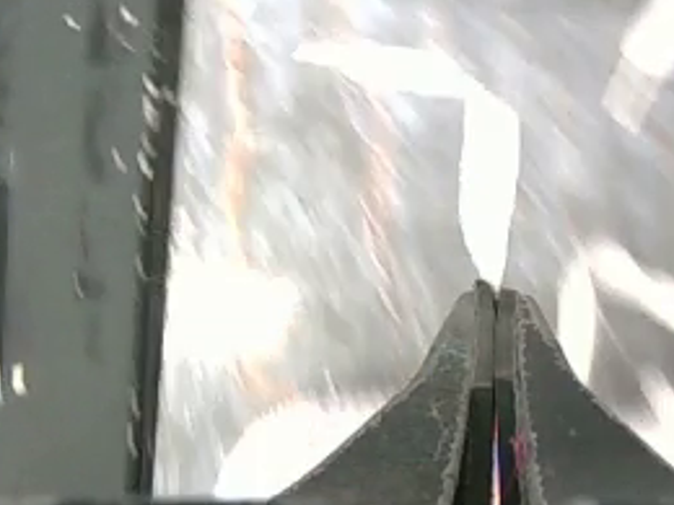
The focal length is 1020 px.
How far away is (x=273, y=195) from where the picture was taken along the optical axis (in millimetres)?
319

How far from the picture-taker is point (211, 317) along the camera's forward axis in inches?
12.82

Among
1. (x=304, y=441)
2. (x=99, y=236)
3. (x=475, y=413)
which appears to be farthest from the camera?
(x=99, y=236)

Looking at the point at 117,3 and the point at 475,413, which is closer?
the point at 475,413

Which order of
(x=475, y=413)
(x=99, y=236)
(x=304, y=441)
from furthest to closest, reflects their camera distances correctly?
(x=99, y=236)
(x=304, y=441)
(x=475, y=413)

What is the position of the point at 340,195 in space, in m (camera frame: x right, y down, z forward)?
(0.002, -0.018, 0.318)

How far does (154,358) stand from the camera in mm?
328

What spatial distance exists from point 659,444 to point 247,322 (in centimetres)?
13.0

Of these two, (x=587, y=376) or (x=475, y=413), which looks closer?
(x=475, y=413)

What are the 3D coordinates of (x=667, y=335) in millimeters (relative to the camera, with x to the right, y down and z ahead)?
(108, 27, 321)

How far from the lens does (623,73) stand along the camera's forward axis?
309mm

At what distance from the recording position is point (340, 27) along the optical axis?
0.310 m

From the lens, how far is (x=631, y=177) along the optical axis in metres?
0.314

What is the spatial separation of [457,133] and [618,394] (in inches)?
3.95

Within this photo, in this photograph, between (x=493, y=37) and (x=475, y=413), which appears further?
(x=493, y=37)

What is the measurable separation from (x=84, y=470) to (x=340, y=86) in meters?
0.142

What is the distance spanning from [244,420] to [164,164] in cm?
8.3

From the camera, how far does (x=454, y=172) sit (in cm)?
31.6

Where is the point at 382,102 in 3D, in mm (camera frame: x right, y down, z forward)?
(14, -46, 313)

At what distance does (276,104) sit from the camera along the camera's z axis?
1.031 feet

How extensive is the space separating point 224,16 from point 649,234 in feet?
0.489

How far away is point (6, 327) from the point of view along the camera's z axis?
12.82 inches

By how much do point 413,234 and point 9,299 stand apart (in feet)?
0.400
